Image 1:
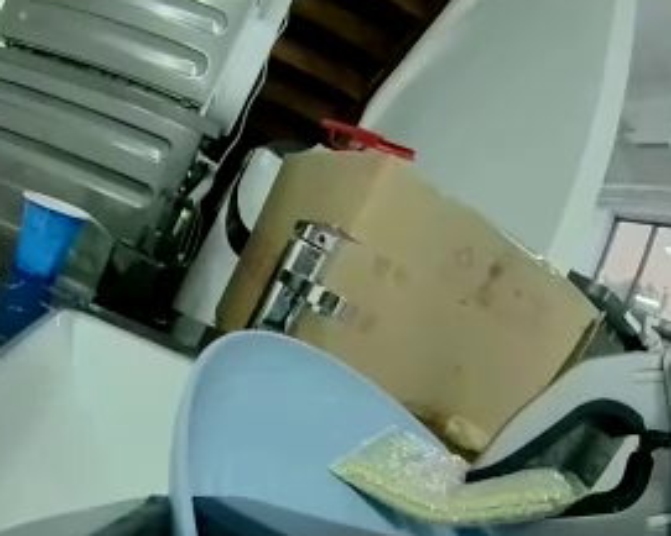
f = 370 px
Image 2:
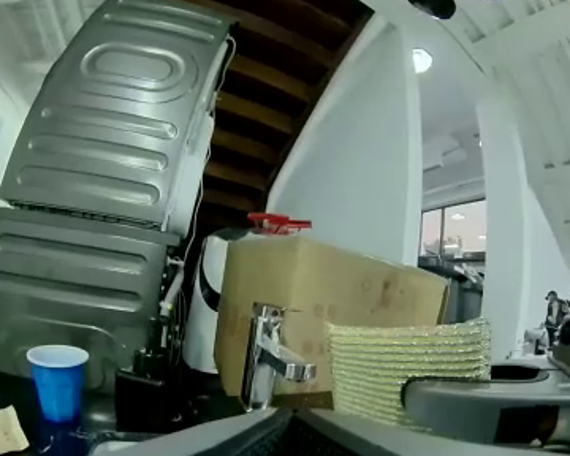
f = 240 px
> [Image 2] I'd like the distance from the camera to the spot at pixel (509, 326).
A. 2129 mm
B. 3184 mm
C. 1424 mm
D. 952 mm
D.
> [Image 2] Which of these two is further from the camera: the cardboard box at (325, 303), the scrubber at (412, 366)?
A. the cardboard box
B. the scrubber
A.
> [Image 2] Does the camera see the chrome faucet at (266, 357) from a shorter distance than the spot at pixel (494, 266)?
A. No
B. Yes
B.
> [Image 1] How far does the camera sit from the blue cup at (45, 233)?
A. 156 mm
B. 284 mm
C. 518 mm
B.
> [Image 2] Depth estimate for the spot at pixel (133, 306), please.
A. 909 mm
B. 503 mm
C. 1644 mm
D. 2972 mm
B.
